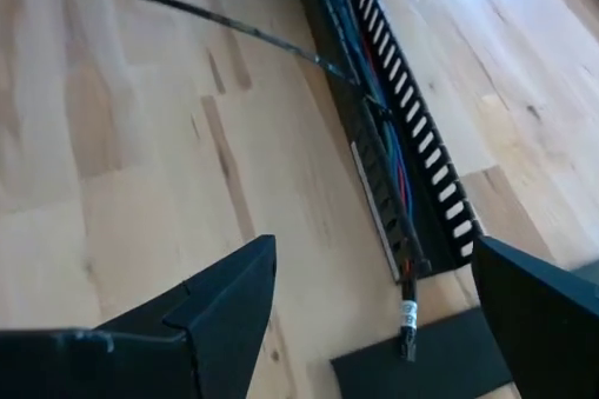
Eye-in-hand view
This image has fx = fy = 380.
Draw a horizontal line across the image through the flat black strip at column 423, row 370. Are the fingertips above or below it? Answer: above
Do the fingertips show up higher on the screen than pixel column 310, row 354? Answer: yep
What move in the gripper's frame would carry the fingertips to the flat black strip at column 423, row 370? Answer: 37 mm to the right, 125 mm down and 79 mm forward
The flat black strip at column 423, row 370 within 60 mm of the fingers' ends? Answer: nope
